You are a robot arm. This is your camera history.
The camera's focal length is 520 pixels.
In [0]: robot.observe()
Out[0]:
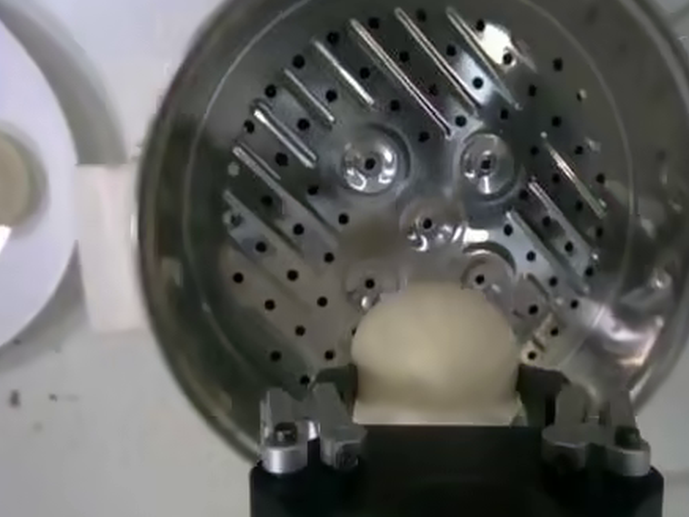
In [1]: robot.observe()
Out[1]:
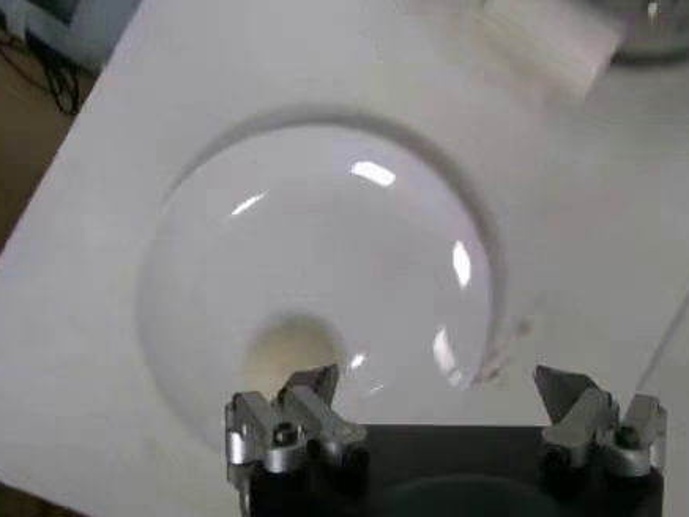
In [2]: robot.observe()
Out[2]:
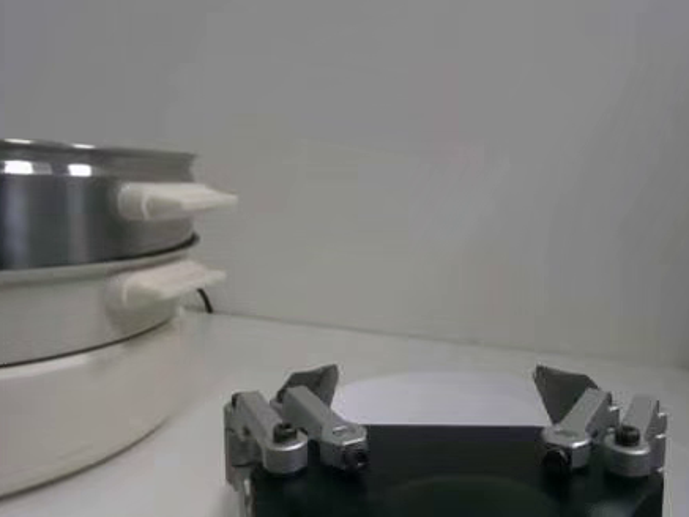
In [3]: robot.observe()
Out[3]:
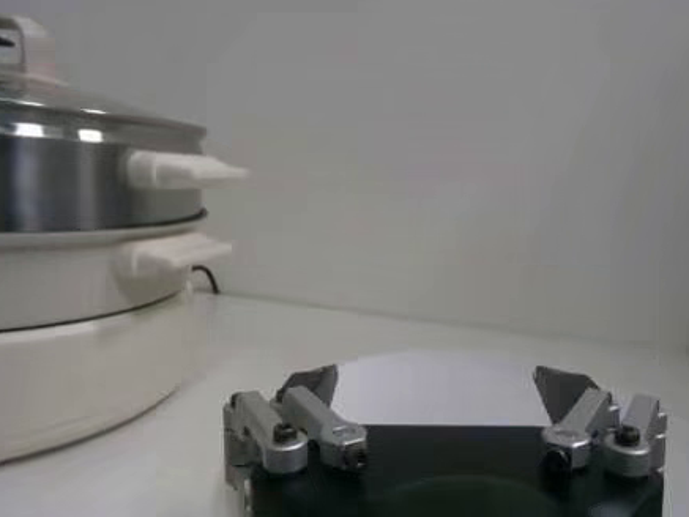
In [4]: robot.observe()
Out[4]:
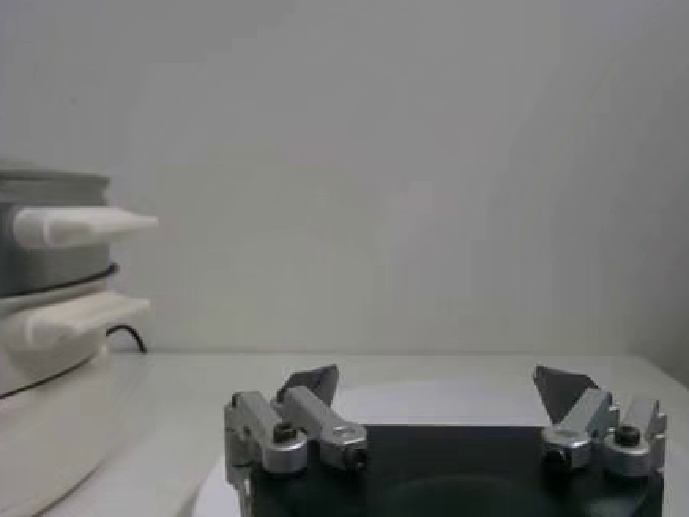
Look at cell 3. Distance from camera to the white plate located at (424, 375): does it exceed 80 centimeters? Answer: no
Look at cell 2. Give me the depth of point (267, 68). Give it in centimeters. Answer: Close to 68.6 centimeters.
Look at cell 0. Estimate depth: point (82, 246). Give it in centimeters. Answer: I'd say 25.0 centimeters.
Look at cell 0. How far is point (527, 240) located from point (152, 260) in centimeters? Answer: Around 21.3 centimeters.
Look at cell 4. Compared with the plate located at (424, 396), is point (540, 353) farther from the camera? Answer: yes
